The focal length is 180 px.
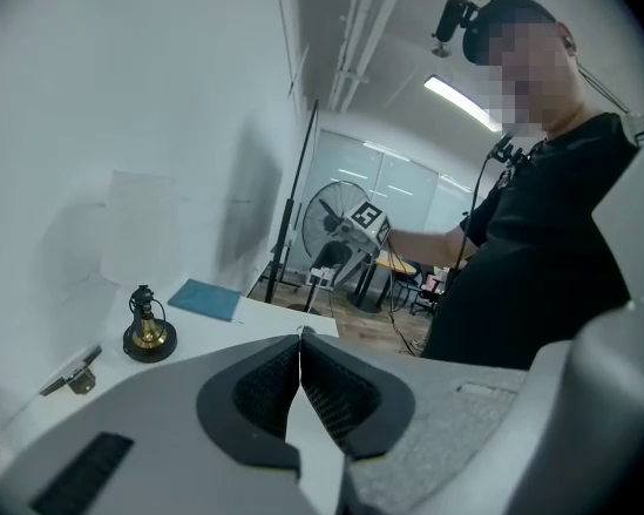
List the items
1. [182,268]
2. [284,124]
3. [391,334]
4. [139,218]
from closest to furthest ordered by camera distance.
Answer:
[139,218], [182,268], [284,124], [391,334]

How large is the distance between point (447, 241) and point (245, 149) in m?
0.966

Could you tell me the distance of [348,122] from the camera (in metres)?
2.459

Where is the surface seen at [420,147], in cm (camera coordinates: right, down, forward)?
(180.7, -191.8, 264.6)

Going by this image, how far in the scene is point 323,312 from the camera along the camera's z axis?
2168 millimetres

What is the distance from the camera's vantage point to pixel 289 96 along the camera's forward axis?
46.62 inches

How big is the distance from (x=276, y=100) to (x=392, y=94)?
2.362m

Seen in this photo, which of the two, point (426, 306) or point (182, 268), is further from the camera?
point (426, 306)

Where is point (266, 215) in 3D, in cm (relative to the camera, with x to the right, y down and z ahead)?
(-57.2, -44.1, 174.7)

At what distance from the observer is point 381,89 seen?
228.1 cm

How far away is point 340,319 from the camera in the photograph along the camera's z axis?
210.5cm

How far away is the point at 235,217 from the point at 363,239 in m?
0.829

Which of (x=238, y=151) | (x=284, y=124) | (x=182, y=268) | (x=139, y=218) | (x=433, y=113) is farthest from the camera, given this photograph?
(x=433, y=113)

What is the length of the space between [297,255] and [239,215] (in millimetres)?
1928

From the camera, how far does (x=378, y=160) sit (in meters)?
2.678

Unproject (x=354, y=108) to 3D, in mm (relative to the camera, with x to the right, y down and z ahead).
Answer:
(615, -2468, 2386)

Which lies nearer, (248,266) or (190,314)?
(190,314)

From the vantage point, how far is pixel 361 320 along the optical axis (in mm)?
2211

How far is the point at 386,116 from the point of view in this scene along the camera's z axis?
245.6 centimetres

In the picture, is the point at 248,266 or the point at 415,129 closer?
the point at 248,266

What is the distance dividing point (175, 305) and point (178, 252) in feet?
0.597

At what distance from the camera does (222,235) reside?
81.8cm

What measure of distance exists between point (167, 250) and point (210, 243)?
292mm
